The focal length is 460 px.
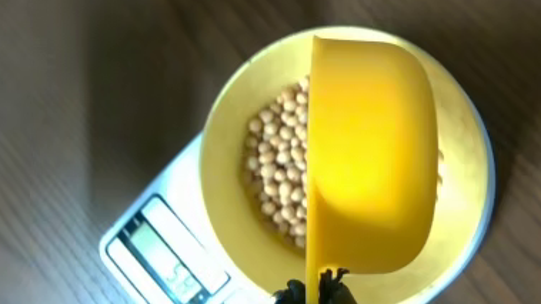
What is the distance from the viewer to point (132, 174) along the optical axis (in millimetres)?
303

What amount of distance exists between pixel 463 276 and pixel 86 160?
0.803ft

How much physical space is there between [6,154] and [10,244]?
0.061 m

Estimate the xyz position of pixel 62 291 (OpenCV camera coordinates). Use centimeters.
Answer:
(-13.8, 9.3, 31.6)

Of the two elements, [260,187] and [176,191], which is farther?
[176,191]

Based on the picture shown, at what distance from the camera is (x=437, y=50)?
25.8 centimetres

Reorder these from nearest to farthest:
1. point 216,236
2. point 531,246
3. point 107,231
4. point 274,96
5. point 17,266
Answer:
point 216,236, point 274,96, point 531,246, point 107,231, point 17,266

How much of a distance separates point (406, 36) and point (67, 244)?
0.253m

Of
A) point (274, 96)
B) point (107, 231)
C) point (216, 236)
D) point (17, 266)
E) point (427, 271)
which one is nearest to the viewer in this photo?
point (427, 271)

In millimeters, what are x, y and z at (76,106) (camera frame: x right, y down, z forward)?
(-127, -30, 313)

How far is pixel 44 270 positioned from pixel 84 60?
0.469ft

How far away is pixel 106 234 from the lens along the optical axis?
11.52 inches

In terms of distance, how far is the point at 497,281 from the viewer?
249mm

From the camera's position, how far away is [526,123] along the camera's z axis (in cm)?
24.6

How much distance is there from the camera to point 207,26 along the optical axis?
0.954 ft

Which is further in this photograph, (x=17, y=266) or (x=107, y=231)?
(x=17, y=266)

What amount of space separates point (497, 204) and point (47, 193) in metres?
0.283

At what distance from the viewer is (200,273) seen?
10.69 inches

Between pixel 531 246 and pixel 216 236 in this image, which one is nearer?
pixel 216 236

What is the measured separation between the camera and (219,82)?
0.289m

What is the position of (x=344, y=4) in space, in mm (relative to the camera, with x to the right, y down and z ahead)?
(44, -86, 270)

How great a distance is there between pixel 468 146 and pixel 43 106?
0.271 metres

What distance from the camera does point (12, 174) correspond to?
1.067ft
